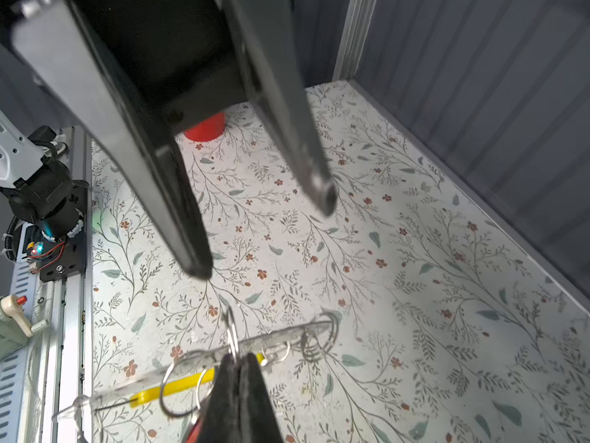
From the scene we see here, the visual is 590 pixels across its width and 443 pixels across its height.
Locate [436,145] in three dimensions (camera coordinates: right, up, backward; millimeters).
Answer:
(312, 165, -711)

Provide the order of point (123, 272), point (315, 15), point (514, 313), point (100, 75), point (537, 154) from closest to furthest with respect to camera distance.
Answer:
point (100, 75)
point (123, 272)
point (514, 313)
point (537, 154)
point (315, 15)

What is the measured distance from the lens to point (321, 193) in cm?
7.2

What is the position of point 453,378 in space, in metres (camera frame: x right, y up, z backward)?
(0.203, -0.193, -0.429)

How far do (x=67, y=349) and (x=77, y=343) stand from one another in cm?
1.4

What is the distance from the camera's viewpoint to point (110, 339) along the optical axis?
37.5cm

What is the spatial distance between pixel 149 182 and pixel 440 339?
0.484m

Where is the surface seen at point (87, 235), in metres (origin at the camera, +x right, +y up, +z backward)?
(-0.382, -0.025, -0.459)

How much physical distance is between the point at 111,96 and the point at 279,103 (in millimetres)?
44

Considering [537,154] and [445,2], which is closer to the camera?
[537,154]

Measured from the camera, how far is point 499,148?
0.598 meters

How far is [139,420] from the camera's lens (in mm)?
333

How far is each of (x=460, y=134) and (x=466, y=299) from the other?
33.0cm

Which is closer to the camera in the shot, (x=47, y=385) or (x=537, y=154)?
(x=47, y=385)

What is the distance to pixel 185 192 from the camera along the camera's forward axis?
0.291 feet

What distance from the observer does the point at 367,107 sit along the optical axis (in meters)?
0.771

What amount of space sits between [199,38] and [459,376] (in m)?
0.486

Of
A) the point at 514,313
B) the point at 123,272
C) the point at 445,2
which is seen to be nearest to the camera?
the point at 123,272

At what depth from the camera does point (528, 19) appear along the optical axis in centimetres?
50.1

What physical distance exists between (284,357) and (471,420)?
0.235 metres

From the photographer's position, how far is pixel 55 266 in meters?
0.408

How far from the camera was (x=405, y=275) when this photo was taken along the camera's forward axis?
50.5 cm

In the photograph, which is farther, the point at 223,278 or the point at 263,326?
the point at 223,278
